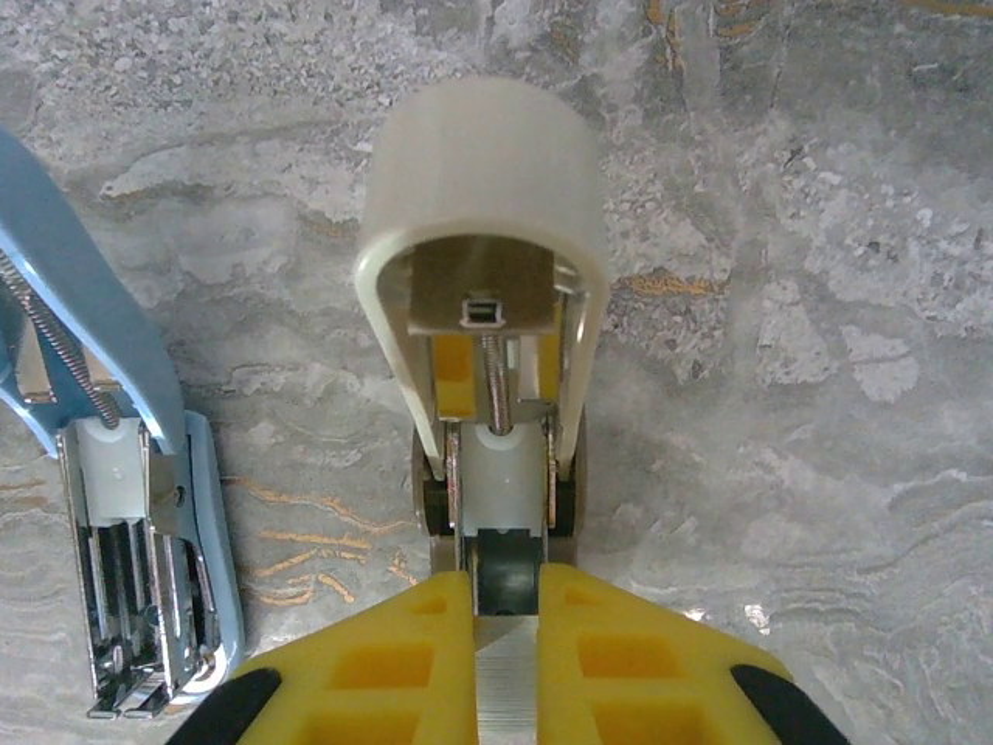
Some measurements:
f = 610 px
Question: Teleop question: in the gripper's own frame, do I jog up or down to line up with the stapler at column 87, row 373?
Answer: In gripper coordinates, pointing straight at the stapler at column 87, row 373 requires the gripper to move up.

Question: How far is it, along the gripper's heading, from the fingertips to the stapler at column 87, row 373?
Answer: For the fingertips to be even with the stapler at column 87, row 373, the arm must advance 0.019 meters.

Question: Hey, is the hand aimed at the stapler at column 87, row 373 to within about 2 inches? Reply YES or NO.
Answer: NO

